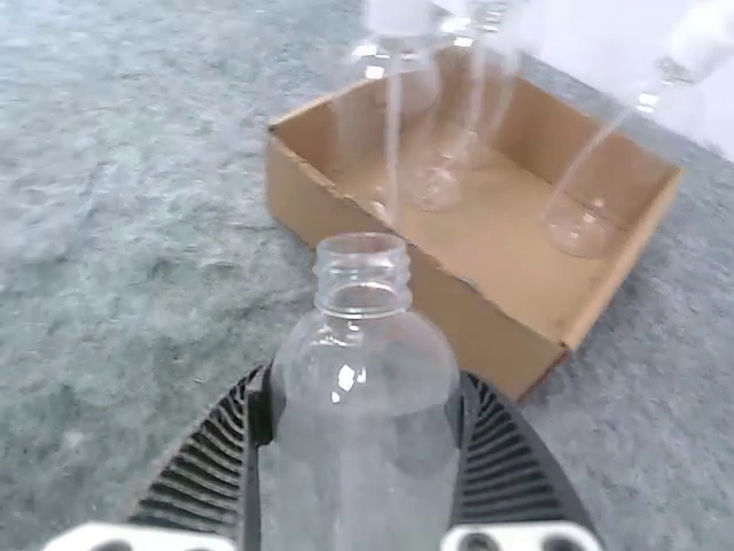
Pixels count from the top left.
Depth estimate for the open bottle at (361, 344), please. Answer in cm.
The open bottle at (361, 344) lies at roughly 11.1 cm from the camera.
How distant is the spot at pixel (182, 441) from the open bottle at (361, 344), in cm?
The open bottle at (361, 344) and the spot at pixel (182, 441) are 3.9 cm apart.
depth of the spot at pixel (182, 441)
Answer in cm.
The spot at pixel (182, 441) is at a depth of 9.5 cm.
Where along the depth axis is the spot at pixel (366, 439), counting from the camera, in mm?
From the lens, the spot at pixel (366, 439) is about 112 mm away.
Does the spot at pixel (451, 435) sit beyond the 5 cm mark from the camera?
Yes
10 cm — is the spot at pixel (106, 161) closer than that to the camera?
No
